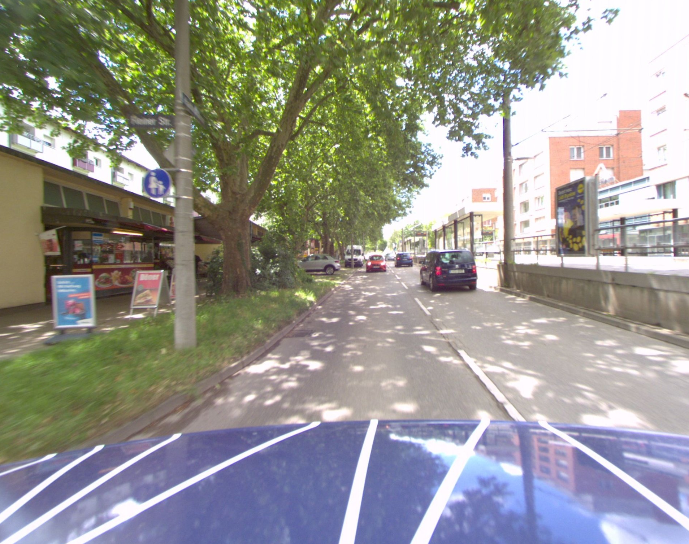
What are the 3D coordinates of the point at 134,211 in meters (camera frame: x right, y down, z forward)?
(-9.19, -2.72, 15.47)

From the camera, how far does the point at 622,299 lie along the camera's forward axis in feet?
19.3

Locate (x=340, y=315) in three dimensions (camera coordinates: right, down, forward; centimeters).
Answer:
(-3, 120, 923)

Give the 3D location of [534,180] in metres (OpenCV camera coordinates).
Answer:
(25.52, -12.17, 41.04)

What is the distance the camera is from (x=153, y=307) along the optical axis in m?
8.06

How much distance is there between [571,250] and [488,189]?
69.1 m

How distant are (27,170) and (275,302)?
7601 millimetres

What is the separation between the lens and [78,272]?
11417 millimetres

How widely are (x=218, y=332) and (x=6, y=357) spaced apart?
3.30 metres

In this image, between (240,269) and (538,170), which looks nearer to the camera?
(240,269)

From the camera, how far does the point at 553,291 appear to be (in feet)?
27.6

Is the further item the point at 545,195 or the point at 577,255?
the point at 545,195

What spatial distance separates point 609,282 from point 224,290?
32.4 feet

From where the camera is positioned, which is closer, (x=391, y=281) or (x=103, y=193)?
(x=103, y=193)

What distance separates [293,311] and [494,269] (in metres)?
8.65

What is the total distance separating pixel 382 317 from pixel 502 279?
5656mm

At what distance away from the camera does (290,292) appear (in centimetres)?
1266

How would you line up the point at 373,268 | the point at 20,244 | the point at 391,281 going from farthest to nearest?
the point at 373,268, the point at 391,281, the point at 20,244

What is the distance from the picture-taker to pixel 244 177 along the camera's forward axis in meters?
11.7

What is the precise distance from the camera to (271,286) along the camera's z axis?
11.3 m

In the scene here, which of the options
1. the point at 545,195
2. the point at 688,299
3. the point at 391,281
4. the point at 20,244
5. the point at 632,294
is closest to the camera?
the point at 688,299

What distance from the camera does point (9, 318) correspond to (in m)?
9.37

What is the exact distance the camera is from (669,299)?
15.8 feet
